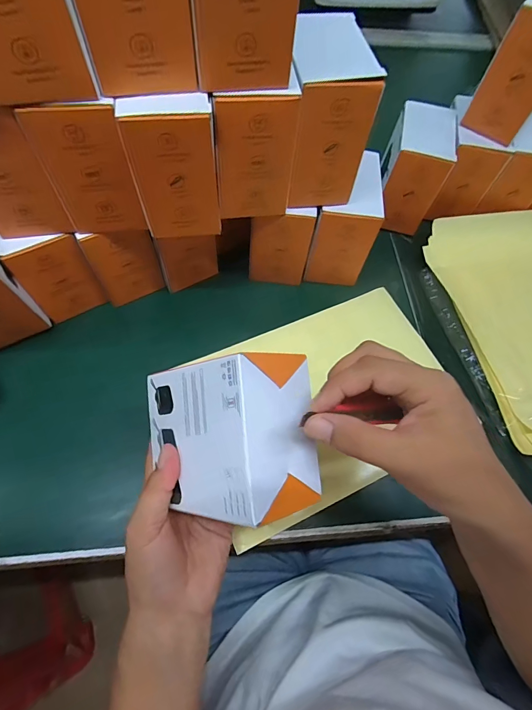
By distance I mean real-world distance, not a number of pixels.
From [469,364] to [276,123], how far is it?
0.316 metres

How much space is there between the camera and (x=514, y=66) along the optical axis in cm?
37.5

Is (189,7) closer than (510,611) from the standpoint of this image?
Yes

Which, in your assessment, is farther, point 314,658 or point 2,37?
point 314,658

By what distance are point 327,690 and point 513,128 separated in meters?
0.572

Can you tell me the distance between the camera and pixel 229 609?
425 millimetres

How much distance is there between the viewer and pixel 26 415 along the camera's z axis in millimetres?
393

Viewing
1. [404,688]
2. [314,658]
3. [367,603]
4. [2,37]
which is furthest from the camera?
[367,603]

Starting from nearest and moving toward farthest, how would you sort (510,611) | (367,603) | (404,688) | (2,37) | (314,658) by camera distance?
(2,37), (510,611), (404,688), (314,658), (367,603)

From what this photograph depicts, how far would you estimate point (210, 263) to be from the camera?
17.23 inches

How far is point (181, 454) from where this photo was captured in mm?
264

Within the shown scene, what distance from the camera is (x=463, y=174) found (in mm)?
455

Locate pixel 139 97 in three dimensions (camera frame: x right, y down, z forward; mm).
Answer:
(-84, -171, 254)

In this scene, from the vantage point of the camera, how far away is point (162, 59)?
0.778ft

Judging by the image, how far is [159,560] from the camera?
25.4 centimetres

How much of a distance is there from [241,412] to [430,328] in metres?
0.315

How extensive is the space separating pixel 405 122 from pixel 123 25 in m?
0.336

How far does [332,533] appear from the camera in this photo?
1.151ft

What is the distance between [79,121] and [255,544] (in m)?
0.360

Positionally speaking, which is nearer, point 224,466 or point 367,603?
point 224,466

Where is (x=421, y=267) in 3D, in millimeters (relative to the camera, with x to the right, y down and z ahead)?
(195, -109, 477)

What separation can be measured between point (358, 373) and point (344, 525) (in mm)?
206

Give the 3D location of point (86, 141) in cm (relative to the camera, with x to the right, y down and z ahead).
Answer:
(-12.6, -15.0, 26.7)
